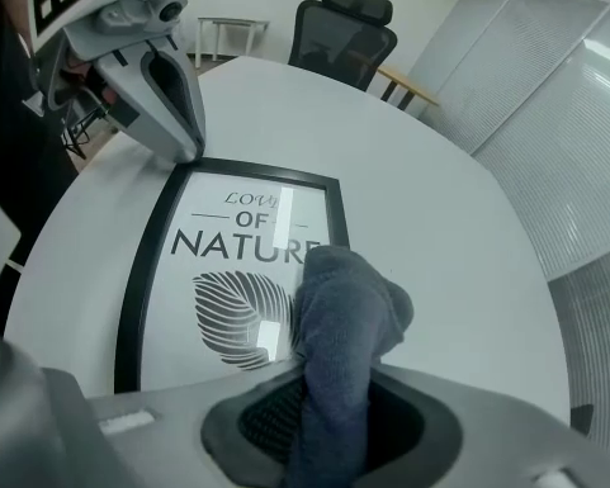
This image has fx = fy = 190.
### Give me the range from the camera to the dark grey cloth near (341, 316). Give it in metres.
Around 0.085 m

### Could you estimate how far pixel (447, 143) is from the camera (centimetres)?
Around 48.8 cm

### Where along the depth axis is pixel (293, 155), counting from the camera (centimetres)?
Around 21.5 cm

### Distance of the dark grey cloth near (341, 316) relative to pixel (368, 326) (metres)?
Around 0.014 m

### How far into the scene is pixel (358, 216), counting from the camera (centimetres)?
Around 19.0 cm

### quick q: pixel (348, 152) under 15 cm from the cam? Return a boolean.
False

